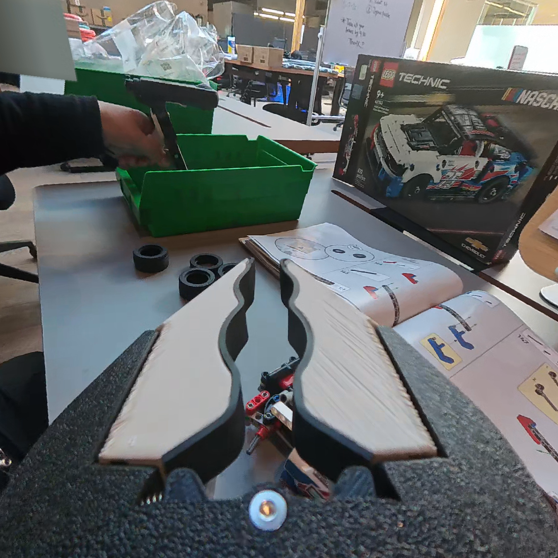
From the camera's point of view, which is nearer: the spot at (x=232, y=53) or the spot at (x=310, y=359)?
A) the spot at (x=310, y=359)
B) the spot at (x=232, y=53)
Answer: A) the spot at (x=310, y=359)
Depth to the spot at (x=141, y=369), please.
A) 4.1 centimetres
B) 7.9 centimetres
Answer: B) 7.9 centimetres
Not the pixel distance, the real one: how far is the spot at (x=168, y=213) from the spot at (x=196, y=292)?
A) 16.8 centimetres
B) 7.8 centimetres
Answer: A) 16.8 centimetres
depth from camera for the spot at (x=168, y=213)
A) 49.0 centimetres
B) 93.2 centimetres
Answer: A) 49.0 centimetres
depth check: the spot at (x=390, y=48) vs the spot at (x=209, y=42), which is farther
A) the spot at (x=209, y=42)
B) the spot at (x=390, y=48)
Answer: B) the spot at (x=390, y=48)
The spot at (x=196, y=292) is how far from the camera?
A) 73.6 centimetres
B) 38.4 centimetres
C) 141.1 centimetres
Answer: B) 38.4 centimetres
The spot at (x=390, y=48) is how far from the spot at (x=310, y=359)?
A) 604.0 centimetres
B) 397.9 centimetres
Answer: B) 397.9 centimetres
